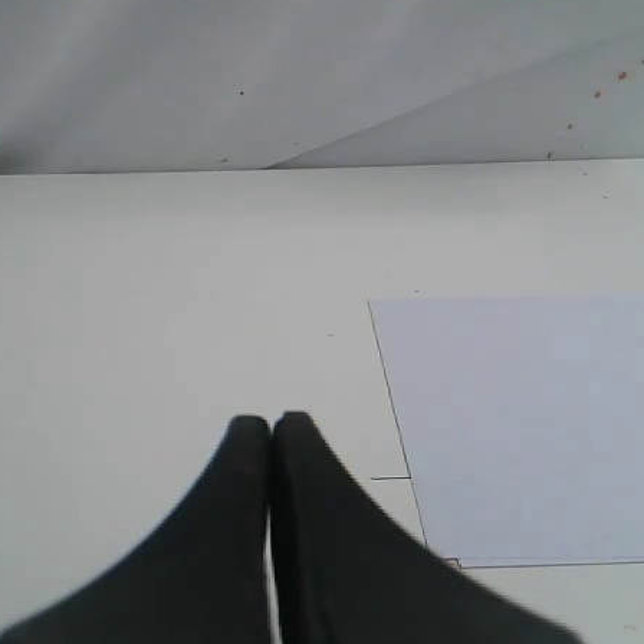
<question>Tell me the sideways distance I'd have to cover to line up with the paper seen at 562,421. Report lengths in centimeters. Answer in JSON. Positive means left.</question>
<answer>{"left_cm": -16.2}</answer>
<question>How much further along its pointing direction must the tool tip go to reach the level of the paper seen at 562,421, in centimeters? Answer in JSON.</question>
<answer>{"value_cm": 24.3}</answer>
